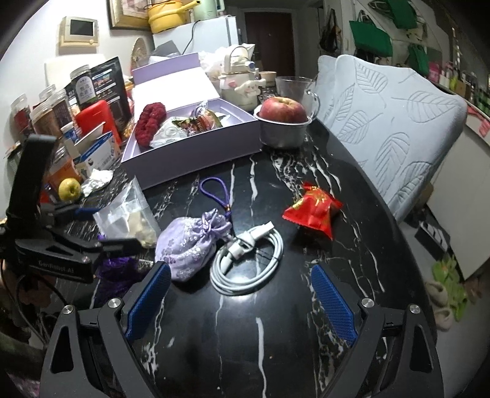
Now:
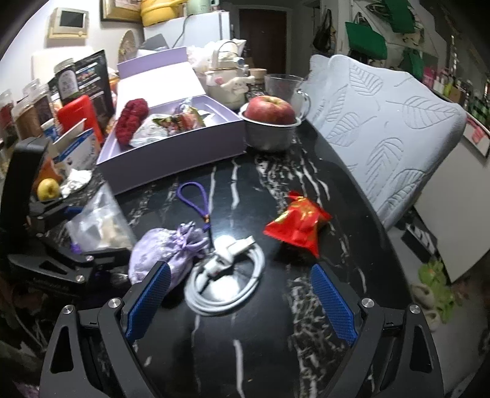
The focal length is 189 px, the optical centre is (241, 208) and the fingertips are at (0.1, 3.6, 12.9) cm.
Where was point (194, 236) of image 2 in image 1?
[218, 221]
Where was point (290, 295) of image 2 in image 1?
[308, 275]
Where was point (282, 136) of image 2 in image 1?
[295, 133]
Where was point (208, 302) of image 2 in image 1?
[231, 282]
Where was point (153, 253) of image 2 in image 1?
[181, 237]
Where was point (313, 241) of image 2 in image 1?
[327, 225]
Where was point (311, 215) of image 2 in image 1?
[324, 201]
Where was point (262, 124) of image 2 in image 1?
[276, 123]
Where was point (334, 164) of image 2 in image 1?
[346, 162]
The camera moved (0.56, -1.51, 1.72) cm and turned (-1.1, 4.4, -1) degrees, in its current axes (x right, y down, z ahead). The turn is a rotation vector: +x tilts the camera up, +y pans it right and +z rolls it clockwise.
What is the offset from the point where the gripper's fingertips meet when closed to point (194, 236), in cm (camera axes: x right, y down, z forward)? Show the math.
In image 1: (218, 221)
Lens distortion: small
With the camera's turn undone = (218, 221) rotated by (1.1, -4.4, 1) degrees = (203, 217)
Parallax in y = 217 - 236 = -19 px
Pixels from centre = 217 - 208 = 9 px
Depth = (focal length * move down - pixels from centre * move ahead) / parallax = (189 * (-1.51) - 9 * 1.72) / (-19) = (-285.39 - 15.48) / (-19) = -300.87 / (-19) = 15.8 cm
Right of the camera = (x - centre x) * depth / focal length = (194 - 241) * 15.8 / 189 = -3.9 cm
Down from the camera = (y - centre y) * depth / focal length = (236 - 208) * 15.8 / 189 = 2.3 cm
From the fingertips = (right, down, depth) - fingertips = (-3.9, 2.3, 15.8) - (0.1, 3.6, 12.9) = (-4.0, -1.3, 2.9) cm
Between the fingers? no
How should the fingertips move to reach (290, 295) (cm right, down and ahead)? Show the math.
In image 1: (308, 275)
Lens distortion: too large to triangulate
Estimated depth ~ 14.4 cm
Right of the camera ~ 4.2 cm
Down from the camera ~ 7.4 cm
From the fingertips = (right, down, depth) - fingertips = (4.2, 7.4, 14.4) - (0.1, 3.6, 12.9) = (4.1, 3.8, 1.5) cm
Between the fingers? no
